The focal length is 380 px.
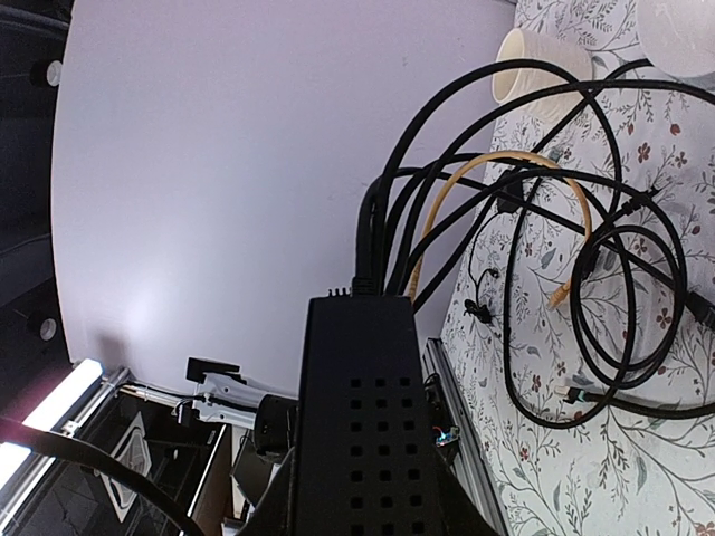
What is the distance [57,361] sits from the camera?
218.5cm

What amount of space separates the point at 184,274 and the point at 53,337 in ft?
7.864

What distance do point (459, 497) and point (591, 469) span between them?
0.262 m

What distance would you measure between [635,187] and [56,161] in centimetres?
104.2

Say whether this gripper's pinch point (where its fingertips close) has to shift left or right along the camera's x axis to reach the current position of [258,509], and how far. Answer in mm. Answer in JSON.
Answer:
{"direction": "left", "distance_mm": 21}

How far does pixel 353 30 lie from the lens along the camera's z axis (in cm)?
60.2

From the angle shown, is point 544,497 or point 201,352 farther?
point 201,352

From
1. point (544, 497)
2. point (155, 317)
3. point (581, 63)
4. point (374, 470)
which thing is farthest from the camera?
point (155, 317)

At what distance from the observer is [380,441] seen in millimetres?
74

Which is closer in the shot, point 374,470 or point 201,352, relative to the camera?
point 374,470

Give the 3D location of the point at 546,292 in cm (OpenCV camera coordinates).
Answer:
(20.4, 2.8, 37.8)

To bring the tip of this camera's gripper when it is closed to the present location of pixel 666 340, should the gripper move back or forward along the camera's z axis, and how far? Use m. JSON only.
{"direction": "forward", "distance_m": 0.100}

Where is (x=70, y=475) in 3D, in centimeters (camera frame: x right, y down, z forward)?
(-328.1, 238.0, 299.9)

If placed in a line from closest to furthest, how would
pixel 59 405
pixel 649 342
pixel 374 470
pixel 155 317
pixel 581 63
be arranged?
pixel 374 470, pixel 649 342, pixel 581 63, pixel 59 405, pixel 155 317

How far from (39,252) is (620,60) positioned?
3263 mm

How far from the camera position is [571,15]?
35.4cm

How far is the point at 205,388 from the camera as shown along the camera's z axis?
0.427 m

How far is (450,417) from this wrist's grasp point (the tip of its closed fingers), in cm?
51.9

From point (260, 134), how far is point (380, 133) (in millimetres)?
223

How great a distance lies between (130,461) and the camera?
3268mm

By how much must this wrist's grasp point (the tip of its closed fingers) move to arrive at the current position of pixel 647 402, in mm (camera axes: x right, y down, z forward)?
(201, 44, 109)

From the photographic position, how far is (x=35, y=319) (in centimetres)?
188.5

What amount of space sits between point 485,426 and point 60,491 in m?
4.995

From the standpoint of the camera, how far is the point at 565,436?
0.286 m

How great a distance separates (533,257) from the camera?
0.422m

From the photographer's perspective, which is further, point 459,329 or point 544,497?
point 459,329

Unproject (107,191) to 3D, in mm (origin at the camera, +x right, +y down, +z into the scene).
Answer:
(-553, -164, 700)
